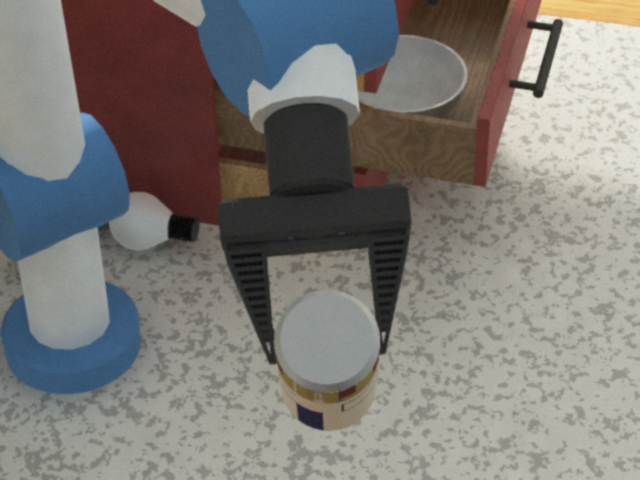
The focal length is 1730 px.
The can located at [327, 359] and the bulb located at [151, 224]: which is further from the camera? The bulb
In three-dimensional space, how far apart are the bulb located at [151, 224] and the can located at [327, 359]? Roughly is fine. Approximately 2 ft
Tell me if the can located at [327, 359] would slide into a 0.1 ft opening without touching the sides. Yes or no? No
